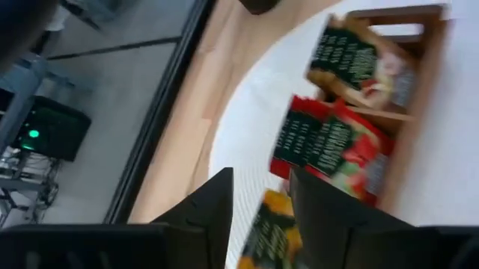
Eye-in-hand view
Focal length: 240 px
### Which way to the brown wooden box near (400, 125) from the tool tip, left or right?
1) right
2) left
1)

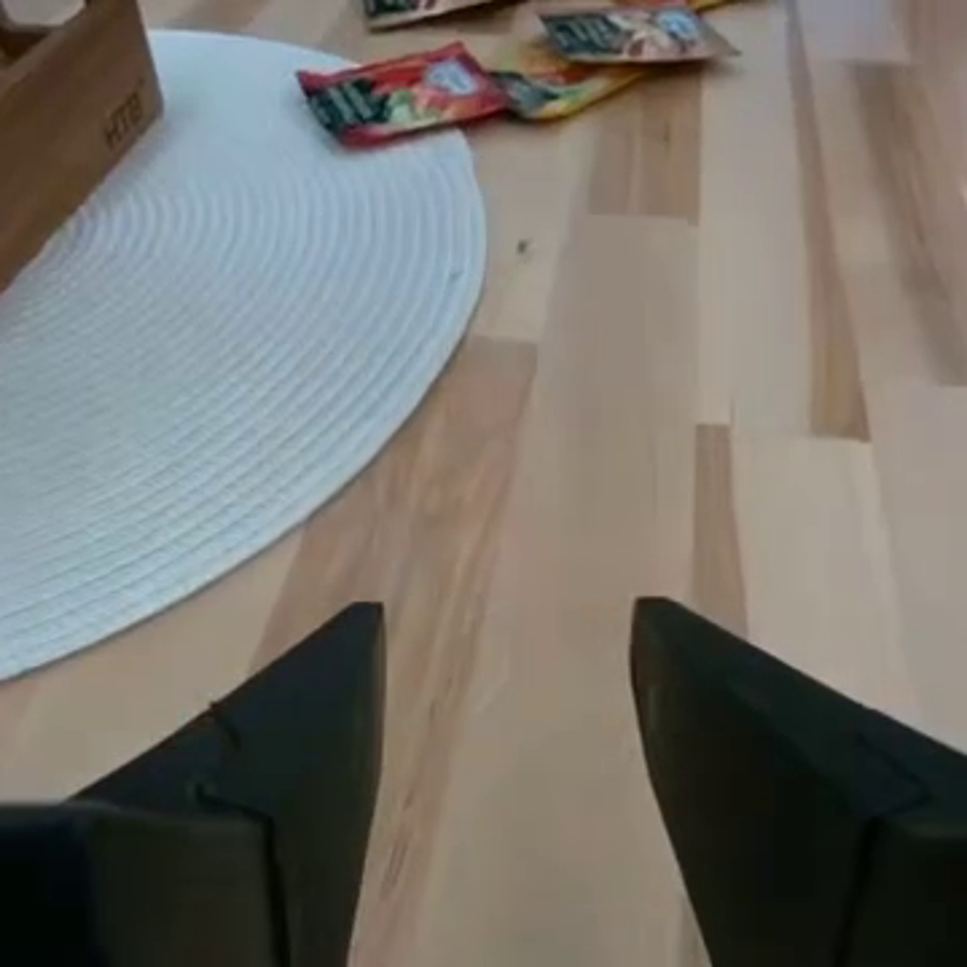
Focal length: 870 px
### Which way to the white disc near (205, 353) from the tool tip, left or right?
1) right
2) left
2)

